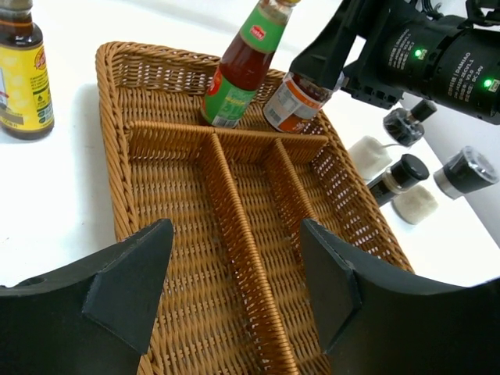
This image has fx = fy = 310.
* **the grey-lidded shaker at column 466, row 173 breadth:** 7.0cm
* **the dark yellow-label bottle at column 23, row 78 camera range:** 23.8cm
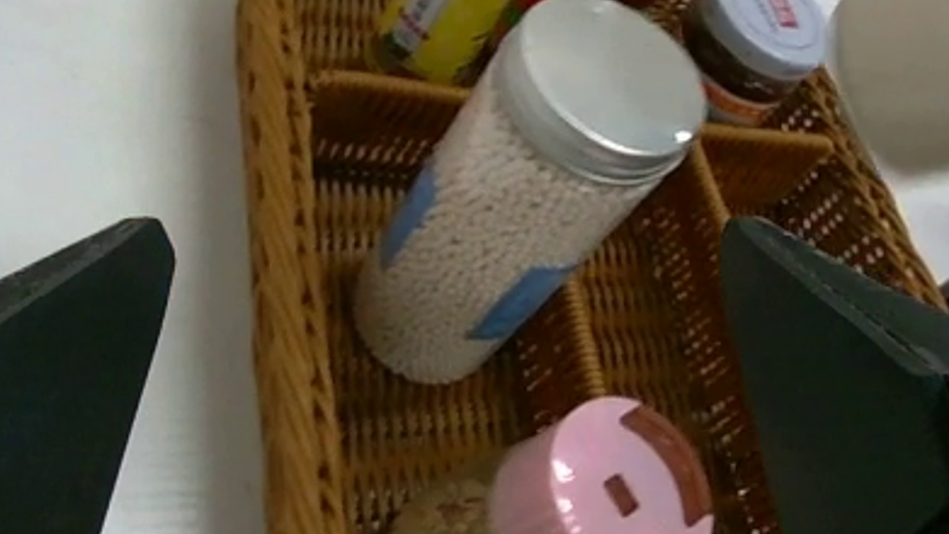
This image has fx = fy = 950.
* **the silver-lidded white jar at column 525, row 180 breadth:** 5.7cm
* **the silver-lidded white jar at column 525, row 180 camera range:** 25.6cm
